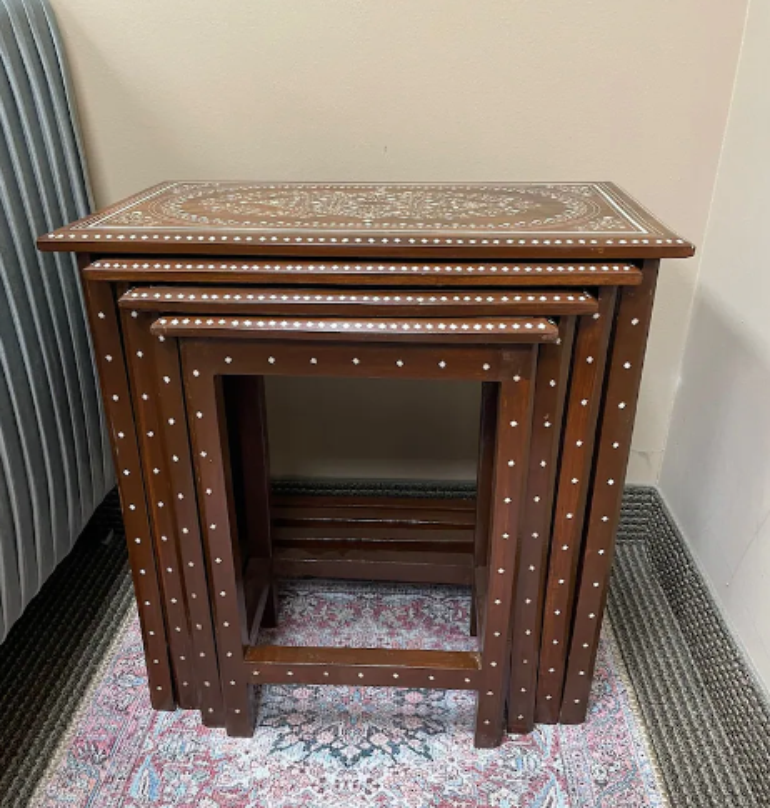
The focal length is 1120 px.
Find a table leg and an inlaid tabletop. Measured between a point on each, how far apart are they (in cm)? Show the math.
Table leg: at (607, 488), depth ≈ 110.2 cm
Inlaid tabletop: at (374, 222), depth ≈ 106.2 cm
Gap in the image plane ≈ 34.2 cm
Depth gap = 110.2 - 106.2 = 4.0 cm
Total distance = √(gap in the image plane² + depth gap²) = √(34.2² + 4.0²) = 34.4 cm
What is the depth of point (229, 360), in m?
1.019
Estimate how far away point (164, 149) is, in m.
1.373
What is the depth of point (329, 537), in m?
1.400
